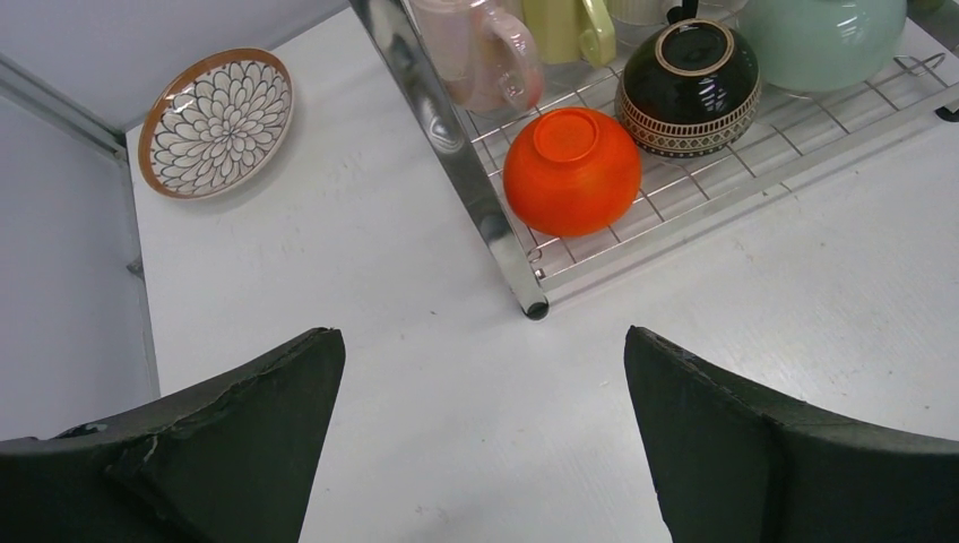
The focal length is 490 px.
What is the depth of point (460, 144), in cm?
25.2
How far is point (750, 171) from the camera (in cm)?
40.6
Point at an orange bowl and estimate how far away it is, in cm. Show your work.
Pixel: (570, 172)
Endpoints: (503, 171), (640, 171)
Span in the image = 640 - 503 = 137 px
True span ≈ 10.7 cm
Distance from the camera = focal length × true span / span in the image = 490 × 10.7 / 137 = 38.3 cm
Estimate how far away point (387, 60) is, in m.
0.218
